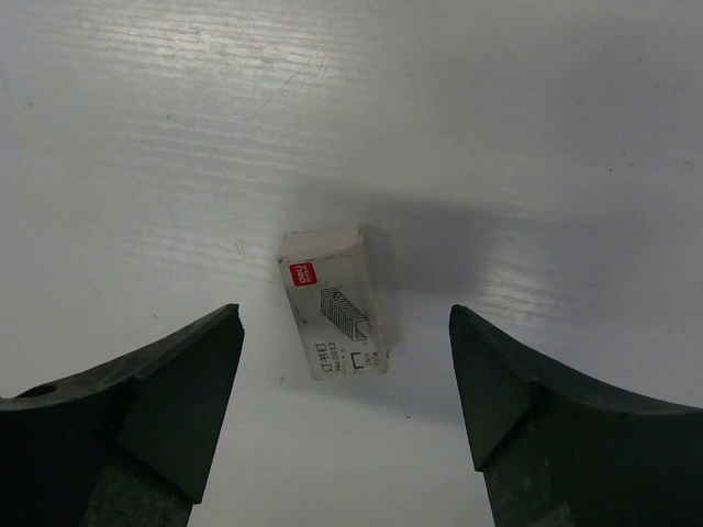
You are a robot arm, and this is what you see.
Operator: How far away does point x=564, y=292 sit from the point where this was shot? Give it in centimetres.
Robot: Maybe 15.8 centimetres.
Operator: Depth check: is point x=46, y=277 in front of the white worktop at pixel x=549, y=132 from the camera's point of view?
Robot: no
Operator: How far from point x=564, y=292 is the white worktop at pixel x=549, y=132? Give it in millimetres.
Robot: About 58 millimetres, straight-line.
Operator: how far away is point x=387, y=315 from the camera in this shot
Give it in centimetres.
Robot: I'd estimate 16.9 centimetres.
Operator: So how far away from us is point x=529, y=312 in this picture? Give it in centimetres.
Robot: That's 16.2 centimetres.
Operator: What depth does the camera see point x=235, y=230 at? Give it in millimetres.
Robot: Its depth is about 162 millimetres.
